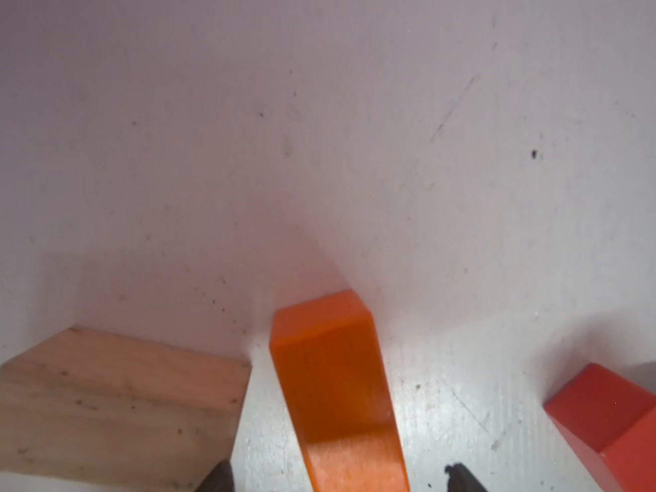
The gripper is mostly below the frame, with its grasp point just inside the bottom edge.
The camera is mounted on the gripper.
Input: Break down the path from the hand to the orange brick at column 338, row 408 into its three gripper-frame parts.
Output: Right: 0.1 centimeters, then up: 1.6 centimeters, then forward: 1.1 centimeters
